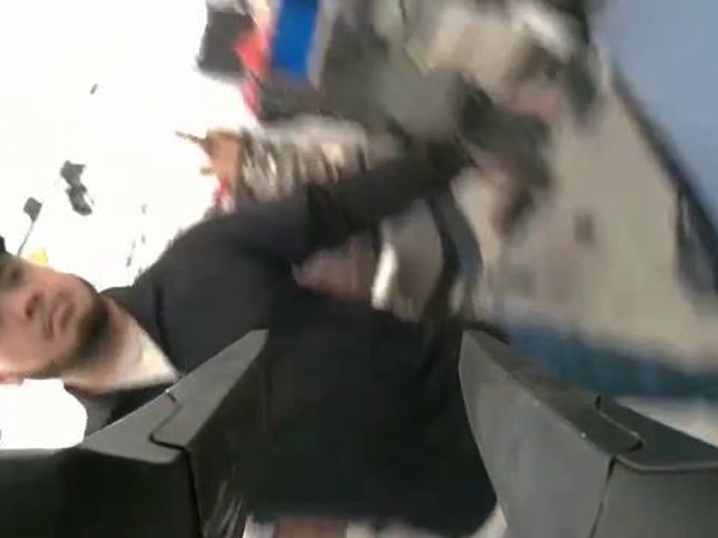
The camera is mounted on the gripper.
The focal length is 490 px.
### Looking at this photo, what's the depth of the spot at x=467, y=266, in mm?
1665 millimetres

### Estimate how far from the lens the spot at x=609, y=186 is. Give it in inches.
69.6 inches

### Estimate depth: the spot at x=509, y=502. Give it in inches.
3.4 inches

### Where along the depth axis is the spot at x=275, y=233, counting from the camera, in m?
0.590 metres

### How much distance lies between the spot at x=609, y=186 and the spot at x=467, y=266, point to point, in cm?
59.8 centimetres

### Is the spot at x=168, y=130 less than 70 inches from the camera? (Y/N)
N

